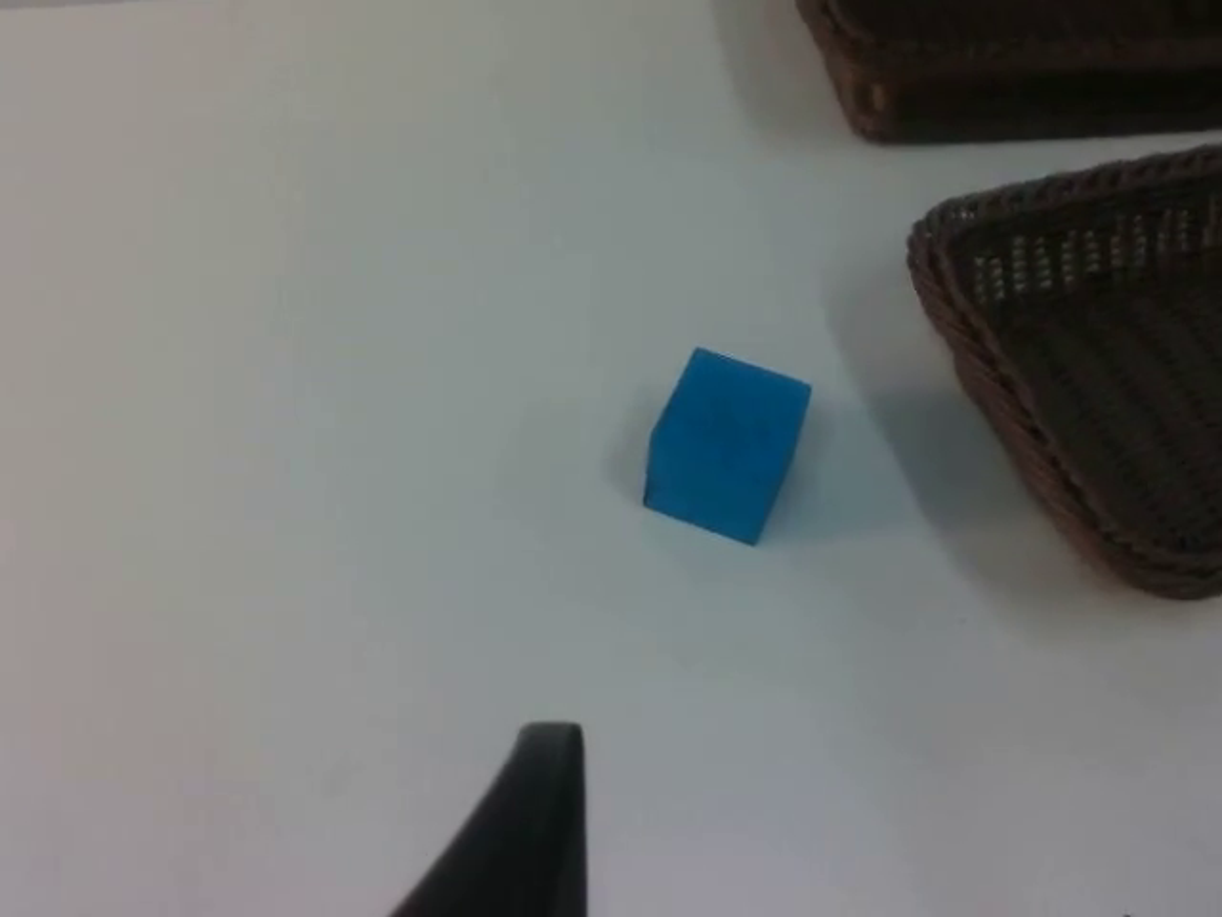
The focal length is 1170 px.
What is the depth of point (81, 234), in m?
0.555
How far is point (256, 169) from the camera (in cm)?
58.4
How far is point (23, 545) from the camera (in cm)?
45.5
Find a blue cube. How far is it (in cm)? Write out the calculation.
Position in the image: (722, 440)
Endpoints: (693, 524), (750, 366)
Size in the image = √((750 - 693)² + (524 - 366)²) = 168 px
Physical size ≈ 6.6 cm
Depth = focal length · physical size / size in the image = 1170 · 6.6 / 168 = 46.0 cm
